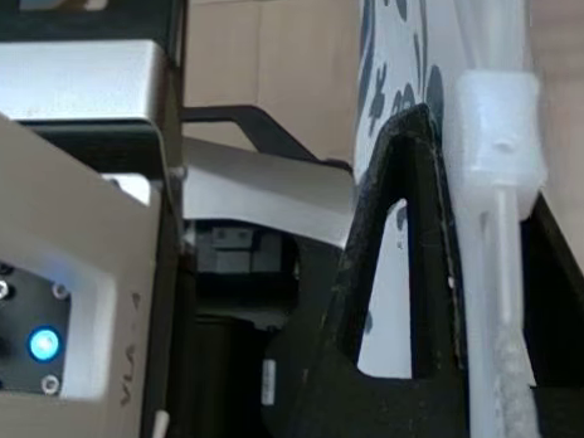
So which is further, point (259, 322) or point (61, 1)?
point (259, 322)
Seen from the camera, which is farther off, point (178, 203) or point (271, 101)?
point (271, 101)
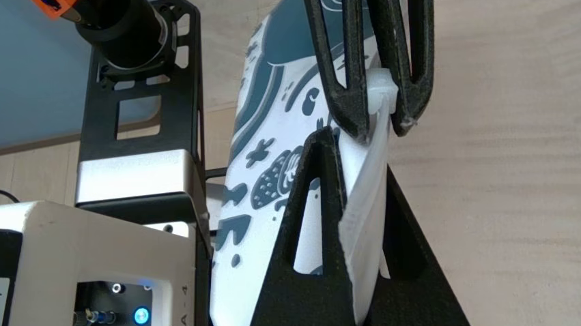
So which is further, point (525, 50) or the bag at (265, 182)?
point (525, 50)
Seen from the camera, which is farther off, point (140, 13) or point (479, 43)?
point (140, 13)
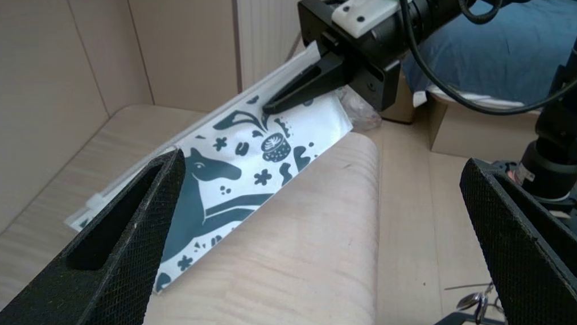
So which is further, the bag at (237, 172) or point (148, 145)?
point (148, 145)
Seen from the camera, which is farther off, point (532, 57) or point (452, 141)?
point (452, 141)
